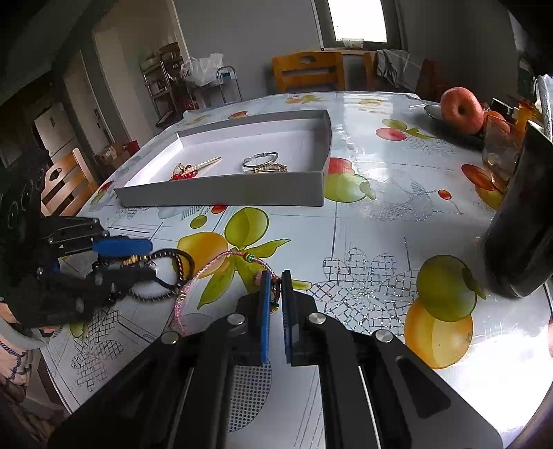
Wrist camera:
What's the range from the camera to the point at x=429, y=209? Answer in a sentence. The point at x=429, y=209 sits about 6.3 inches away.
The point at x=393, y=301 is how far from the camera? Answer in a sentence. Its depth is about 4.6 inches.
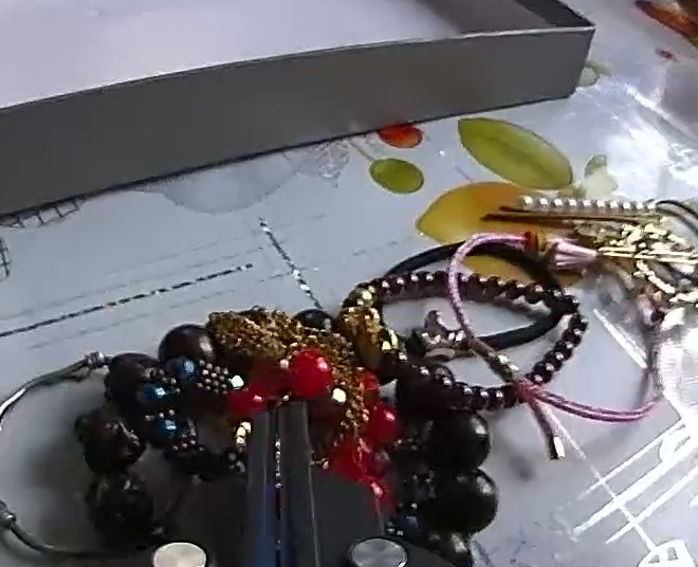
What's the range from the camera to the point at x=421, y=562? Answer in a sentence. The point at x=421, y=562 sits about 3.0 inches away.
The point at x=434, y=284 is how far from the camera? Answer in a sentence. Its depth is about 7.3 inches.
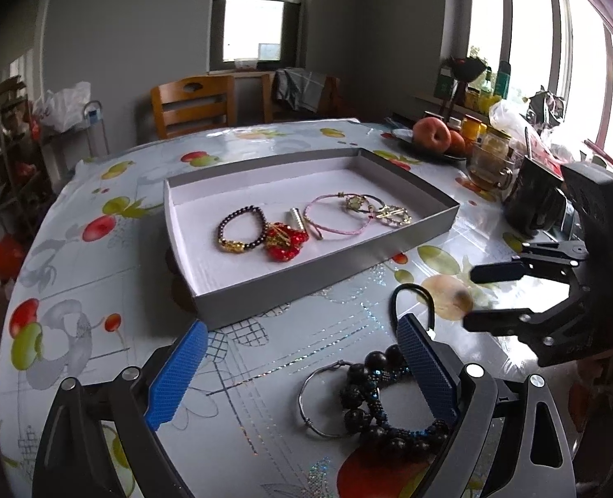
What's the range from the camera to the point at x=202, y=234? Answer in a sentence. The point at x=202, y=234 sits about 9.3 inches away.
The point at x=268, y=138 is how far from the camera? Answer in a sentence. Its depth is about 20.1 inches.
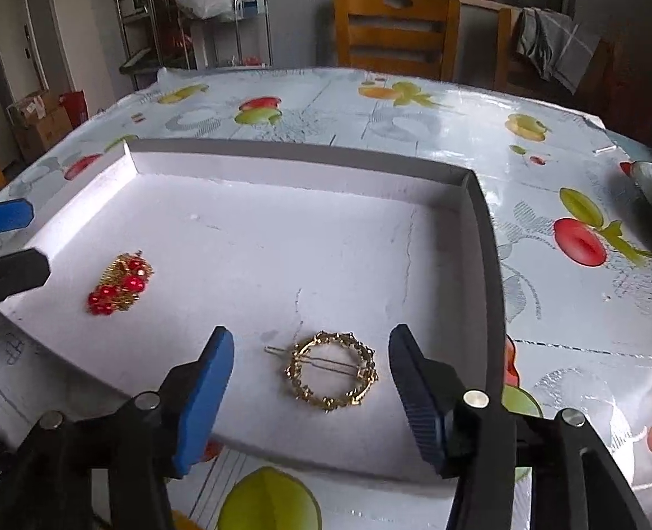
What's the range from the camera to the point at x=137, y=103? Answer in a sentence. The point at x=137, y=103 sits about 17.9 inches away.
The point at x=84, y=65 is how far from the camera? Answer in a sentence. Its depth is about 62.4 inches.
